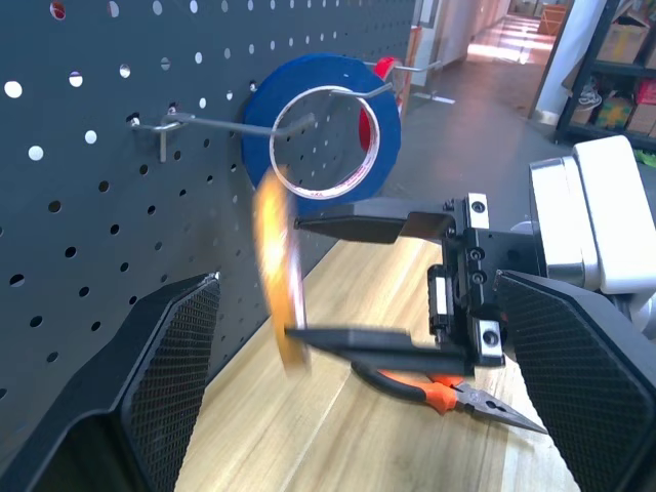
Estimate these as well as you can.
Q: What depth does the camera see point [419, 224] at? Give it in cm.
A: Roughly 19 centimeters from the viewpoint.
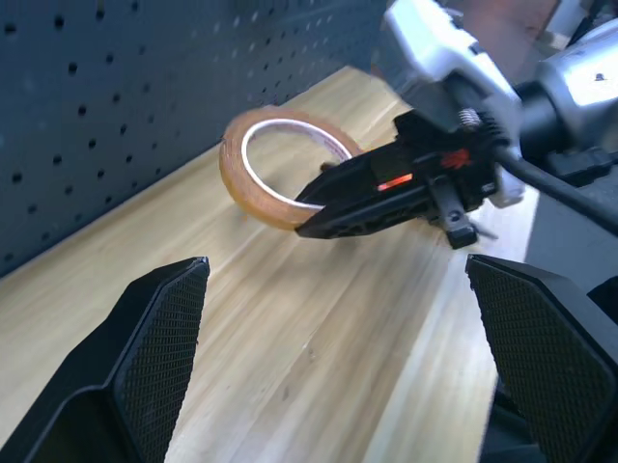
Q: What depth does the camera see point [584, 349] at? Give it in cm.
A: Roughly 6 centimeters from the viewpoint.
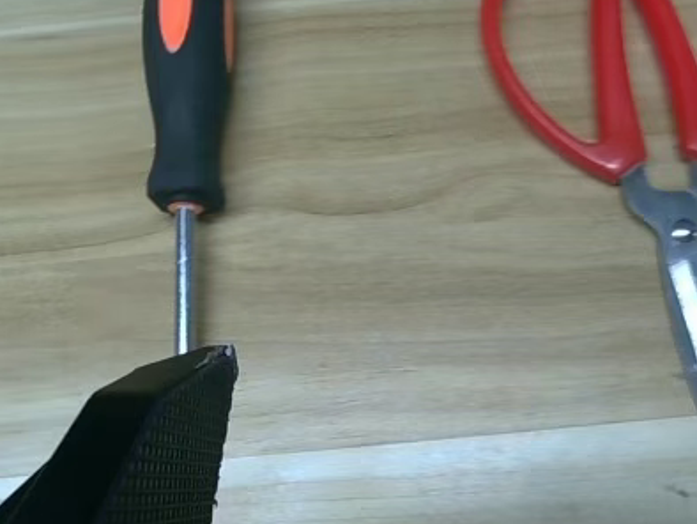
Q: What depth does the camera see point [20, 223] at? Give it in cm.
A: Roughly 21 centimeters from the viewpoint.
